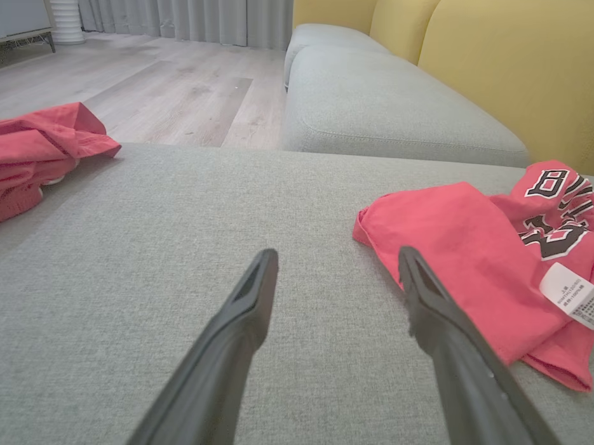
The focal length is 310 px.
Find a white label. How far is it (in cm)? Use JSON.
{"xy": [580, 299], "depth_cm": 20.0}
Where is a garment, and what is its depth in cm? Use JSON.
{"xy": [16, 155], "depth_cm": 23.8}
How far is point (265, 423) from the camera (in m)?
0.161
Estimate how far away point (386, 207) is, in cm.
28.1
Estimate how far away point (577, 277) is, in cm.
20.8
